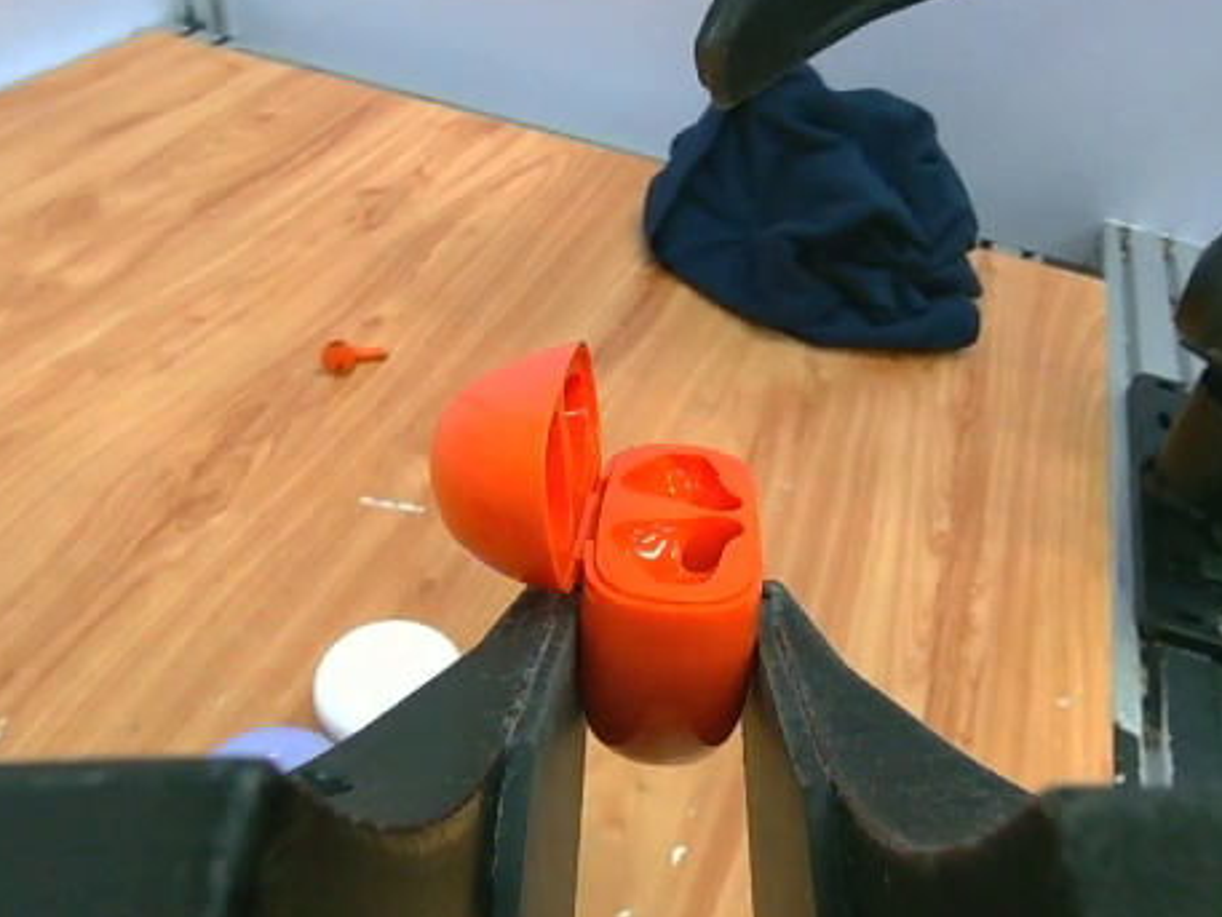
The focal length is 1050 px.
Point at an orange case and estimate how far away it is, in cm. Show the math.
Location: (659, 533)
Edge pixels: (504, 367), (744, 701)
Apparent size = √((744 − 504)² + (701 − 367)²) = 411 px
Real size ≈ 4.8 cm
Distance from the camera = focal length × real size / apparent size = 1050 × 4.8 / 411 = 12.3 cm
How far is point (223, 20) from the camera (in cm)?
85.4
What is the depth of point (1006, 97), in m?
0.71
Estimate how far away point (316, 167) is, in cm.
64.2
